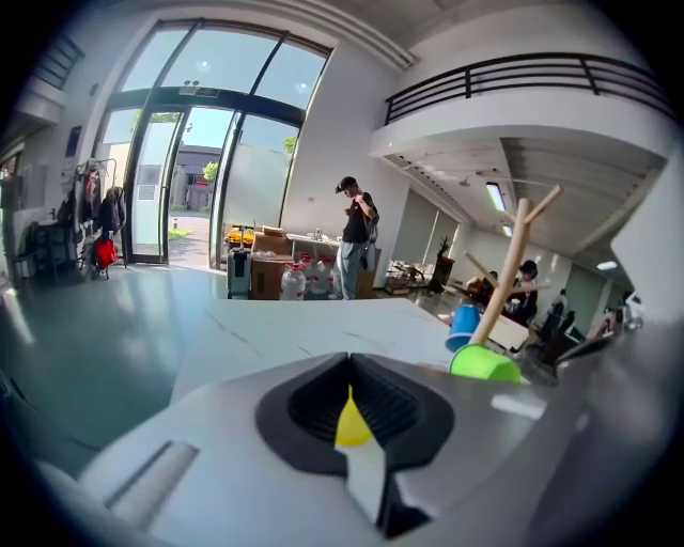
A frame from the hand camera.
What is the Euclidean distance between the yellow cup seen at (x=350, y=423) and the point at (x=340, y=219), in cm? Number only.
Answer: 277.9
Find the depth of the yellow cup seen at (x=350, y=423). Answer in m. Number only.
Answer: 0.160
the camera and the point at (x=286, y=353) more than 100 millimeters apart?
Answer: Yes.
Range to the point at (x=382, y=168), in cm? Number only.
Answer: 269.7
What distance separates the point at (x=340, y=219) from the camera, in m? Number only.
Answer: 2.699
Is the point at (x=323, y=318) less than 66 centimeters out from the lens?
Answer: Yes.
